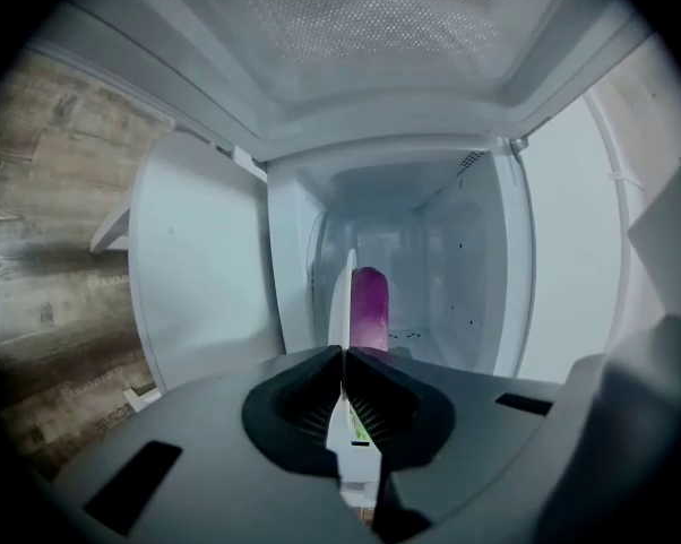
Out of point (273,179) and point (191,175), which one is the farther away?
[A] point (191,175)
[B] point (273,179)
B
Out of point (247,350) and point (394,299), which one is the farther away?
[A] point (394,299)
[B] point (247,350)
A
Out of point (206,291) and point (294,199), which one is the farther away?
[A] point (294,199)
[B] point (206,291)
A
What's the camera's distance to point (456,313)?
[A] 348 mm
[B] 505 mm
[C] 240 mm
C
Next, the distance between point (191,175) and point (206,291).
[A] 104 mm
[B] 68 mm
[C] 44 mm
B
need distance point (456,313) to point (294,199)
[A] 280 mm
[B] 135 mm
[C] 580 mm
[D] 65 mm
A
